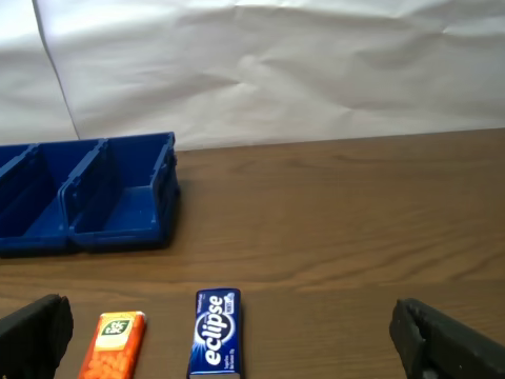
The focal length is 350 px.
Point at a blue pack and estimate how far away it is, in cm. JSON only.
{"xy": [217, 341], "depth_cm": 25.8}
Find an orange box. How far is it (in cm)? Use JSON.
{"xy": [112, 357], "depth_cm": 25.6}
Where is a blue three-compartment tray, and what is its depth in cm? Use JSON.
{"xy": [76, 194], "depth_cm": 36.7}
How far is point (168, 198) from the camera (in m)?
0.418
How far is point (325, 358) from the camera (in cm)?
26.0
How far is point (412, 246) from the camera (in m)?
0.361
